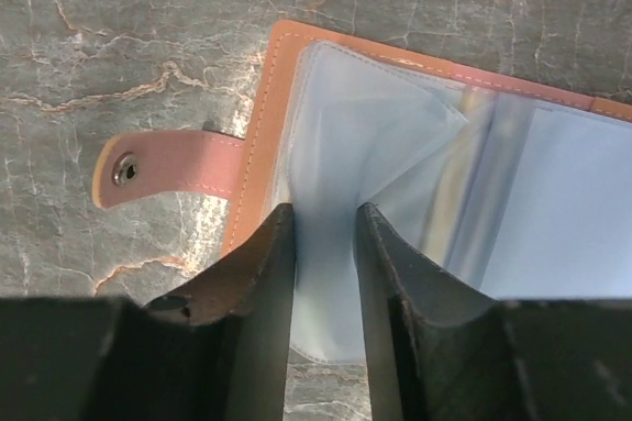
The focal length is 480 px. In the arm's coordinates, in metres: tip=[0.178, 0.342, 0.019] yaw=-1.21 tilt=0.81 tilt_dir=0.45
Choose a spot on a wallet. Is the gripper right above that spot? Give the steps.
Wallet: pixel (567, 195)
Where the gripper would land: (328, 211)
Gap right in the image: about 0.074 m
Gap up in the image: about 0.006 m
Image right, in the arm's axes = (cos(yaw), sin(yaw)) = (cos(-1.21), sin(-1.21)) = (0.353, -0.936)
Image up, in the arm's axes = (-sin(yaw), cos(yaw)) = (0.936, 0.353)
Move = gap right * image right + gap up * image up = 0.074 * (0.353, -0.936) + 0.006 * (0.936, 0.353) = (0.032, -0.067) m
New position = tip + move = (0.178, 0.342) + (0.032, -0.067) = (0.210, 0.275) m
Length of the move = sqrt(0.032^2 + (-0.067)^2) = 0.074 m
Lined up (within 0.02 m)? 0.074 >= 0.02, so no
